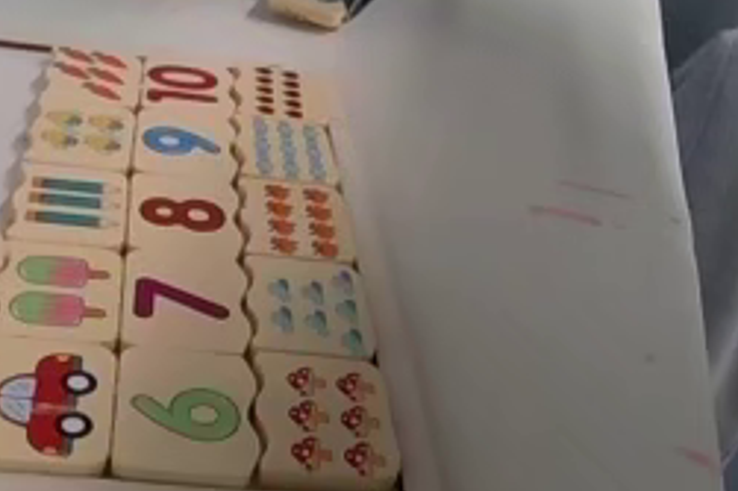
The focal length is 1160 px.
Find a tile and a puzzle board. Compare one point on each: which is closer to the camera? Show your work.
Tile: at (186, 401), depth ≈ 22.9 cm
Puzzle board: at (148, 233), depth ≈ 27.6 cm
Comparison: 22.9 < 27.6
Closer: tile
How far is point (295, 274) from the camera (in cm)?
27.4
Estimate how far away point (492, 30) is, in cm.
43.6
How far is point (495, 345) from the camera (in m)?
0.271
